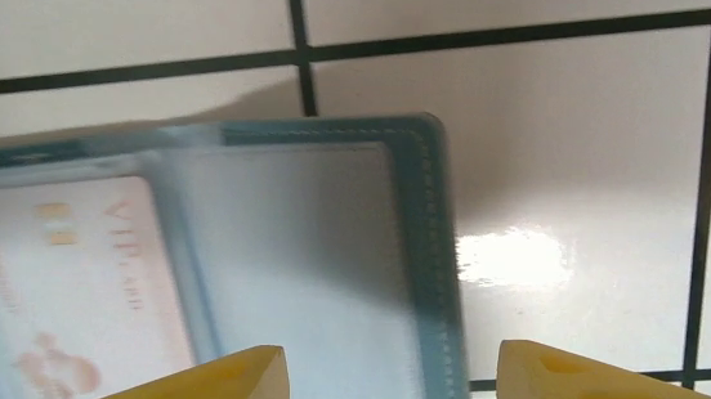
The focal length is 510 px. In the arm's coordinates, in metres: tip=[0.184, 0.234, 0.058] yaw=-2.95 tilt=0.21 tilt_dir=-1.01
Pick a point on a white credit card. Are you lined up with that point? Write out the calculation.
White credit card: pixel (76, 291)
Going straight down, the gripper lands at: (400, 299)
Offset right in the image ≈ -0.087 m
Offset up in the image ≈ -0.004 m
Image right, in the arm's axes = (cos(yaw), sin(yaw)) = (cos(-2.95), sin(-2.95)) = (-0.982, -0.190)
Image up, in the arm's axes = (-sin(yaw), cos(yaw)) = (0.190, -0.982)
Move = offset right · image right + offset up · image up = -0.087 · (-0.982, -0.190) + (-0.004) · (0.190, -0.982) = (0.085, 0.020) m
New position = tip + move = (0.184, 0.234) + (0.085, 0.020) = (0.269, 0.254) m
Length of the move = √(0.085² + 0.020²) = 0.087 m
Lined up (within 0.02 m)? 0.087 ≥ 0.02, so no
